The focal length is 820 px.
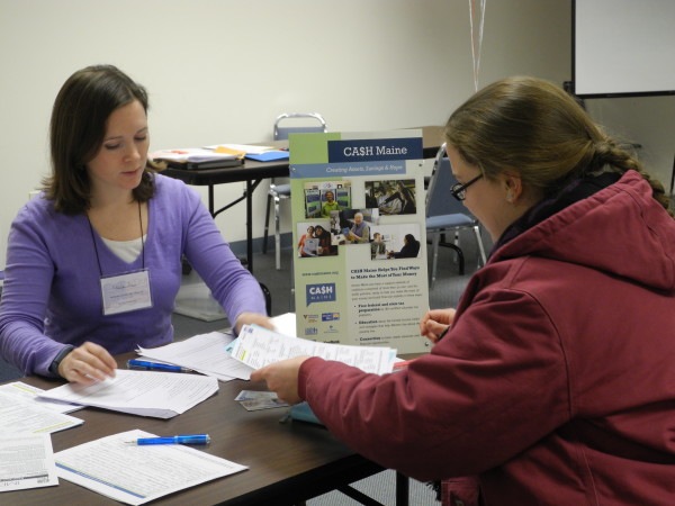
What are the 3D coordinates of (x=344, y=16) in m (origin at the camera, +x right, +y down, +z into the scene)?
(0.05, -1.77, 6.15)

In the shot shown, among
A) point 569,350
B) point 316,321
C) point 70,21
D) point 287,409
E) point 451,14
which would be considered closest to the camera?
point 569,350

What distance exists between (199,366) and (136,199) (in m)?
0.61

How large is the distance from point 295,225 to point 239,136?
403 cm

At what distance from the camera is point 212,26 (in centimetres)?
546

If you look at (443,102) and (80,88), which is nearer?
(80,88)

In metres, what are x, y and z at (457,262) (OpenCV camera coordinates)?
(0.83, 0.07, 5.72)

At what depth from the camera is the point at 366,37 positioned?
6363 millimetres

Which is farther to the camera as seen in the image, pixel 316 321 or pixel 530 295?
pixel 316 321

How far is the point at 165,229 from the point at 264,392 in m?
0.72

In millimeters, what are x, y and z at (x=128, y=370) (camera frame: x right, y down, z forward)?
(-420, 237, 1654)

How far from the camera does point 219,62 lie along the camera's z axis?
555 cm

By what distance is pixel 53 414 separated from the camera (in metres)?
1.45

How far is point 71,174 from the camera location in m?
1.96

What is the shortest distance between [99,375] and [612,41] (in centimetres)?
569

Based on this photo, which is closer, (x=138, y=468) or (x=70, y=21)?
(x=138, y=468)

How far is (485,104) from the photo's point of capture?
47.9 inches

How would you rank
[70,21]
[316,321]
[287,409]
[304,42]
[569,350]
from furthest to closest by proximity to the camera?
[304,42] → [70,21] → [316,321] → [287,409] → [569,350]

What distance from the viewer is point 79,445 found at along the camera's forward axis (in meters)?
1.32

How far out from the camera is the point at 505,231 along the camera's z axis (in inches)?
49.7

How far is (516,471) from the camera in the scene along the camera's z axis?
1101 mm

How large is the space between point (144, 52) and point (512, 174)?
14.4 ft

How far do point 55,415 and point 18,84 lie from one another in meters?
3.72
